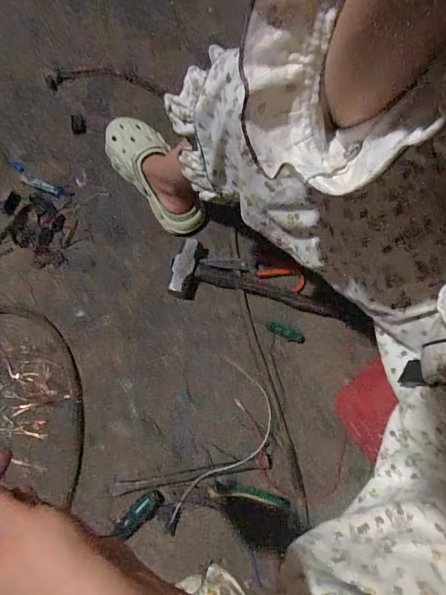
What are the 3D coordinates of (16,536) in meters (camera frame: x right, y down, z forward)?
(-0.119, 0.138, 0.231)

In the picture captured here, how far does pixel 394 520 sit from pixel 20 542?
1.078 ft

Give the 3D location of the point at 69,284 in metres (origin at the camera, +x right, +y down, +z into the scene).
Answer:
(-0.284, -0.024, 0.740)

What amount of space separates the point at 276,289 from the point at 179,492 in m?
0.390

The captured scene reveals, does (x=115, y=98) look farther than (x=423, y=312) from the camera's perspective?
Yes

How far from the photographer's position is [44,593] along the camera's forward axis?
8.50 inches

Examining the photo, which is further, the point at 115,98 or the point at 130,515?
the point at 115,98

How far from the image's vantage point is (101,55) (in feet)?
2.482

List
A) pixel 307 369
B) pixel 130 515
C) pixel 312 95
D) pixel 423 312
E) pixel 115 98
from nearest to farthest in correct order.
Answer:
1. pixel 312 95
2. pixel 423 312
3. pixel 130 515
4. pixel 307 369
5. pixel 115 98

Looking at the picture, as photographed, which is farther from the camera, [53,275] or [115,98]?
[115,98]

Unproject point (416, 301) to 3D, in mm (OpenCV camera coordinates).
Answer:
(205, 5, 425)

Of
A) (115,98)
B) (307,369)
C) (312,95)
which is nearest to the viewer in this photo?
(312,95)

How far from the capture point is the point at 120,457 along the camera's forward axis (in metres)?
0.674

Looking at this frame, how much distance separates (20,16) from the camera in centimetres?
65.5

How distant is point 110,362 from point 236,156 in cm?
45.5

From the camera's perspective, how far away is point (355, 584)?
335 mm

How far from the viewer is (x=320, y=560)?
1.200 ft

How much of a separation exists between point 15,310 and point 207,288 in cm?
35.1

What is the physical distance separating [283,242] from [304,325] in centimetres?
29.8

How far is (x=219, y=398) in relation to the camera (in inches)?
28.09

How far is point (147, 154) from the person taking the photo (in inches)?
27.63

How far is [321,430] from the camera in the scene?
0.704 meters

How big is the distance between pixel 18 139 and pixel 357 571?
86.6 centimetres
